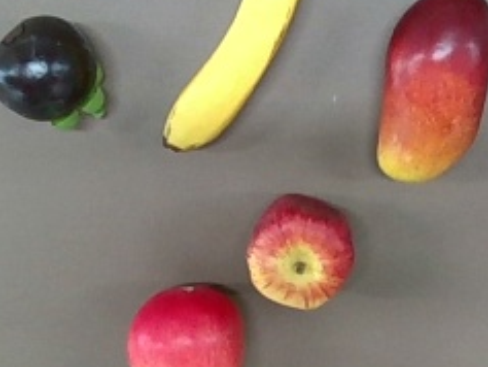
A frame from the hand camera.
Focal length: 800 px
- Scanning the image right to left, which of the red-and-yellow mango-like fruit at [439, 50] or the red-yellow apple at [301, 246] would the arm reach last?
= the red-yellow apple
- If an object at the centre and the red-and-yellow mango-like fruit at [439, 50] were listed from left to right, would the red-and-yellow mango-like fruit at [439, 50] be listed after or before the centre object?
= after
- If the small dark purple fruit at [46, 75] and the red-yellow apple were packed in a box in reverse order from how the photo shows them, which side would the small dark purple fruit at [46, 75] be on, right or left?
= right
- Which of the red-and-yellow mango-like fruit at [439, 50] or the red-yellow apple leaves more empty space between itself and the top of the image?
= the red-yellow apple
